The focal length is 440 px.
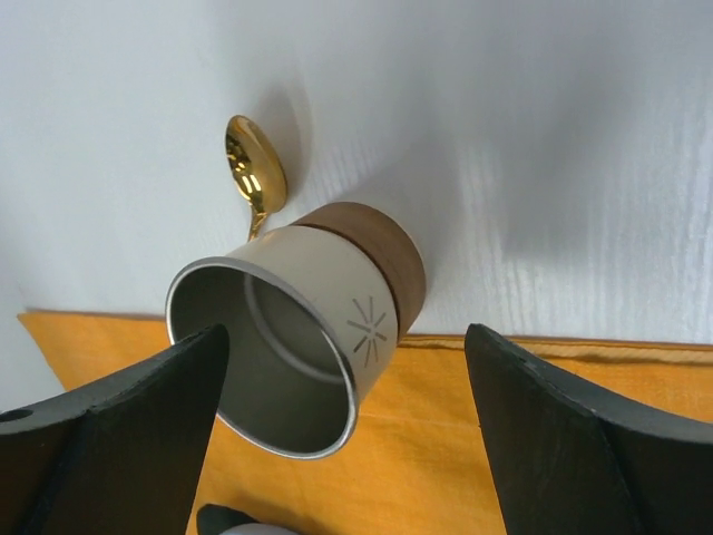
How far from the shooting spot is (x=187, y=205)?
0.243 metres

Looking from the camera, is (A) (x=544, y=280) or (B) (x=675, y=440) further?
(A) (x=544, y=280)

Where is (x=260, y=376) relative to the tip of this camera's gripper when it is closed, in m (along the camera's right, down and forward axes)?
(-0.036, 0.023, 0.029)

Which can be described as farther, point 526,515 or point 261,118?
point 261,118

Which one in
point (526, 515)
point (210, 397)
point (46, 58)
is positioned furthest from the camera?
point (46, 58)

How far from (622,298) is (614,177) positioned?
45 millimetres

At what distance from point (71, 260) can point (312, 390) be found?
25.6 centimetres

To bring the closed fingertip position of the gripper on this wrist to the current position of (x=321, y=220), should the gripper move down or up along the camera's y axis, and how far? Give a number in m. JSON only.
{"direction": "up", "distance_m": 0.040}

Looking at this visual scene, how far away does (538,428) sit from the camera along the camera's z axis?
0.093 m

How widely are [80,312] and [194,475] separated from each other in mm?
304

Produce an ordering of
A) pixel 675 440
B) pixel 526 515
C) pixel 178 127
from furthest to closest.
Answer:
pixel 178 127 → pixel 526 515 → pixel 675 440

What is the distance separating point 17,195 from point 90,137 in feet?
0.399

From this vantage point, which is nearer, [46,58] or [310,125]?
[310,125]

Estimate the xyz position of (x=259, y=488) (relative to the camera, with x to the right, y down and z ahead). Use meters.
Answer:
(-0.076, 0.170, 0.338)

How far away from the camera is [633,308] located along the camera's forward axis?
15.6cm

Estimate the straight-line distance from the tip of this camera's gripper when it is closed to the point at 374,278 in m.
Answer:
0.020

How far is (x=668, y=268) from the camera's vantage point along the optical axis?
0.146 metres

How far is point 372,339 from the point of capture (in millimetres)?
138

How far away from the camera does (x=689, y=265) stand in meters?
0.143

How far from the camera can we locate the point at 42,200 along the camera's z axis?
1.025 feet

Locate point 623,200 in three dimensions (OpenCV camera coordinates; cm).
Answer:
(8.9, -2.4, 14.4)

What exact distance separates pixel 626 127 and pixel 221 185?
0.179 metres

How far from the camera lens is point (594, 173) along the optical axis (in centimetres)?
14.5

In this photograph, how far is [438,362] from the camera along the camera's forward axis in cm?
20.6

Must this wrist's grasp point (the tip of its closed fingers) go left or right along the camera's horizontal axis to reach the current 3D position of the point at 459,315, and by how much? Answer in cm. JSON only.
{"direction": "right", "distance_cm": 4.9}

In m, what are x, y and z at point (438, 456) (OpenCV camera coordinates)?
(0.044, 0.099, 0.232)

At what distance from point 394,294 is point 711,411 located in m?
0.124
